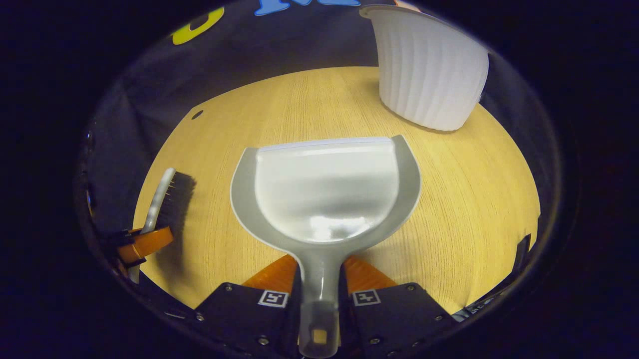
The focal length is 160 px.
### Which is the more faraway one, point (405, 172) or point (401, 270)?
Point (405, 172).

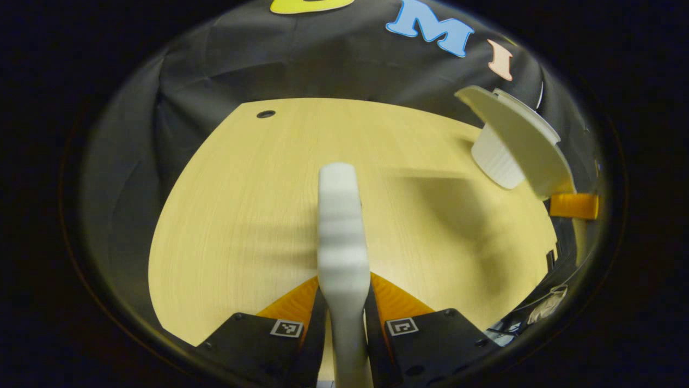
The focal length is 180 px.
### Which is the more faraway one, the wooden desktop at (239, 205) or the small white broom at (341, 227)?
The wooden desktop.

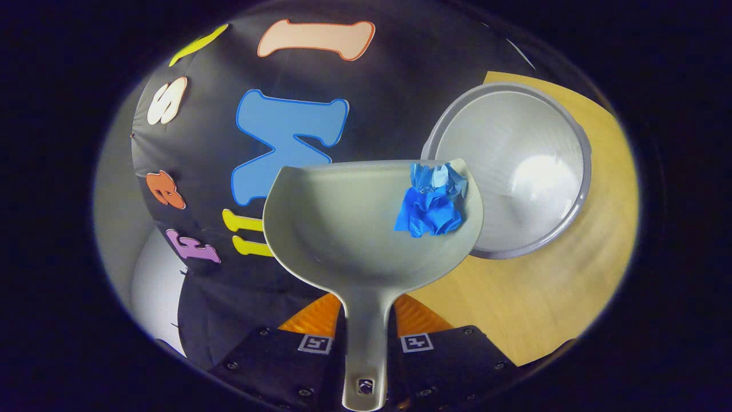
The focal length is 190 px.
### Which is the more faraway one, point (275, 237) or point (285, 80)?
Point (285, 80).

